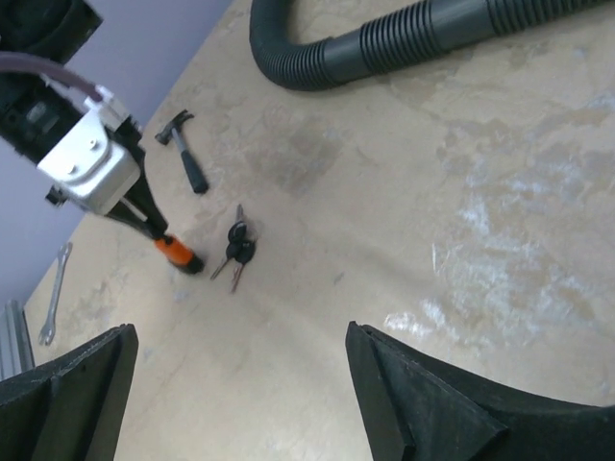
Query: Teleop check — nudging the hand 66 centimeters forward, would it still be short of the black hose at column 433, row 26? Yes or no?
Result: No.
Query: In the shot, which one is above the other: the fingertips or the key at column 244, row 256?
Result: The key at column 244, row 256.
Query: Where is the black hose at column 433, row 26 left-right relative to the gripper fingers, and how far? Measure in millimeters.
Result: right: 152
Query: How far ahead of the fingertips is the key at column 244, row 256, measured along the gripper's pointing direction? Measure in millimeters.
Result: 203
